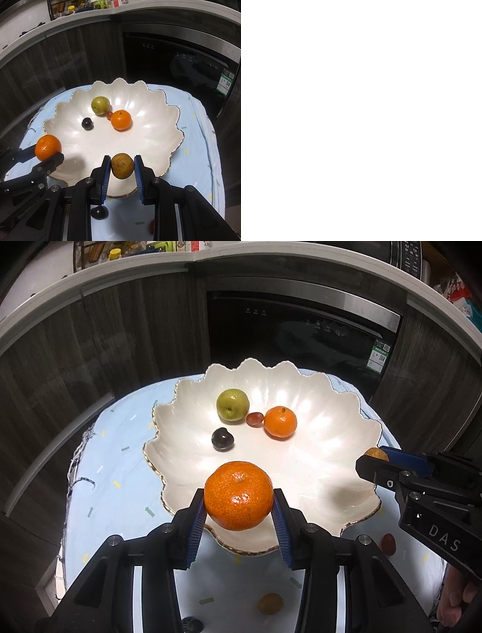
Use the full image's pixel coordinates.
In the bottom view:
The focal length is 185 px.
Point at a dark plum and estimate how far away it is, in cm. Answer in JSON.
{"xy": [222, 438], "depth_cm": 23.0}
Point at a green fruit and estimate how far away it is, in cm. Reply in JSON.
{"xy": [233, 404], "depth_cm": 24.6}
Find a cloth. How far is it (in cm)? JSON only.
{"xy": [120, 506], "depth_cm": 18.9}
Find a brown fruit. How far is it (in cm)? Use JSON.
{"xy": [375, 453], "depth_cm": 11.7}
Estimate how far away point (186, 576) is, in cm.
14.6
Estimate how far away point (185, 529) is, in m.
0.08
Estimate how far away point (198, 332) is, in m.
0.60
